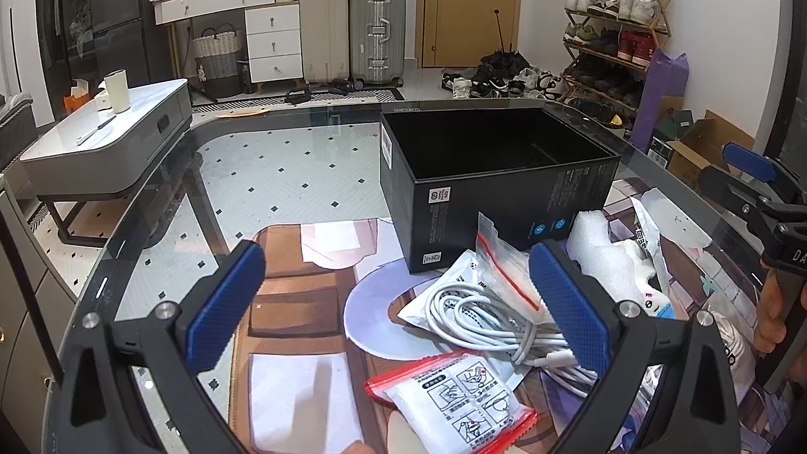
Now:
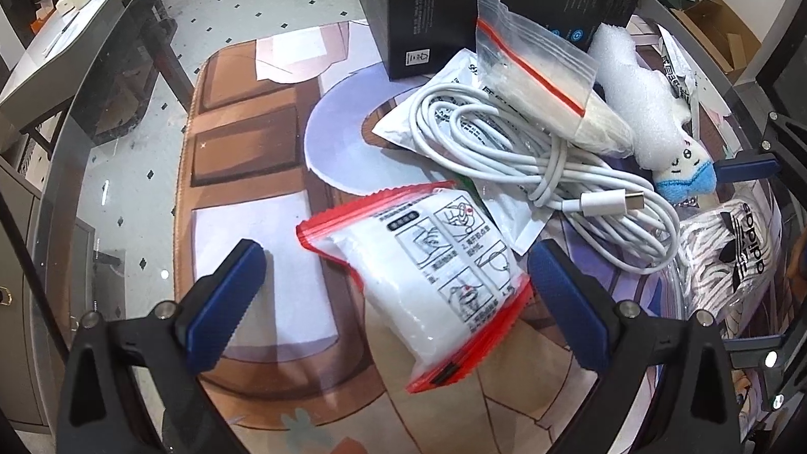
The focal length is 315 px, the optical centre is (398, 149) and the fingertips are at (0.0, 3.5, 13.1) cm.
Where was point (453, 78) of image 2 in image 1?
[458, 276]
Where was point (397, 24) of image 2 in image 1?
[418, 235]
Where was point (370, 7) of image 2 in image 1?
[395, 210]
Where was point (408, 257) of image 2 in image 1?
[435, 404]
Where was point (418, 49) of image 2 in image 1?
[433, 252]
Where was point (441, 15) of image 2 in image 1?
[451, 226]
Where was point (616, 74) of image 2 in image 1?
[589, 254]
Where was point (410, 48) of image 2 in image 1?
[427, 251]
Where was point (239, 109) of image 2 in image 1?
[290, 283]
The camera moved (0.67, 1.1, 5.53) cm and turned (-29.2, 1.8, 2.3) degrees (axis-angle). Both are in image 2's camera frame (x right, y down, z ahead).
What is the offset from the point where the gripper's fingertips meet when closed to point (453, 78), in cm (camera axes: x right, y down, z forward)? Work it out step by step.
Match in image 1: (458, 276)
Lens distortion: too large to triangulate
Depth: about 14.5 cm
Right of the camera = (x - centre x) * depth / focal length = (453 - 398) * 14.5 / 315 = 2.5 cm
Down from the camera = (y - centre y) * depth / focal length = (78 - 149) * 14.5 / 315 = -3.3 cm
From the fingertips = (right, down, depth) - fingertips = (2.5, -3.3, 14.5) - (0.0, 3.5, 13.1) = (2.5, -6.8, 1.4) cm
Between the fingers? no
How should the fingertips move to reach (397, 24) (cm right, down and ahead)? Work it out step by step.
Match in image 1: (418, 235)
Lens distortion: too large to triangulate
Depth: about 14.0 cm
Right of the camera: about 0.0 cm
Down from the camera: about -5.9 cm
From the fingertips = (right, down, depth) - fingertips = (0.0, -5.9, 14.0) - (0.0, 3.5, 13.1) = (0.0, -9.4, 0.9) cm
Between the fingers? no
